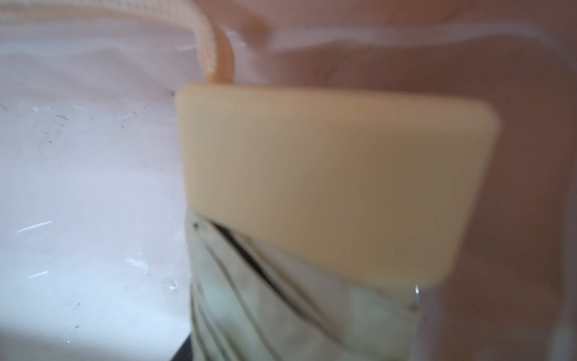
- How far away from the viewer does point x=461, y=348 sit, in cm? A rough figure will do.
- 10 centimetres
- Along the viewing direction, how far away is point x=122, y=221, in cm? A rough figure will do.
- 12 centimetres
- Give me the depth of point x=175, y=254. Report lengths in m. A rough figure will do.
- 0.11 metres
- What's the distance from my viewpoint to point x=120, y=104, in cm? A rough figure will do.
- 11 centimetres
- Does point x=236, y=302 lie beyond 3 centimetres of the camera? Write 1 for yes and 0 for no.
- 1
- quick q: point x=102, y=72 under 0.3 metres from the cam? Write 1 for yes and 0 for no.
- 1
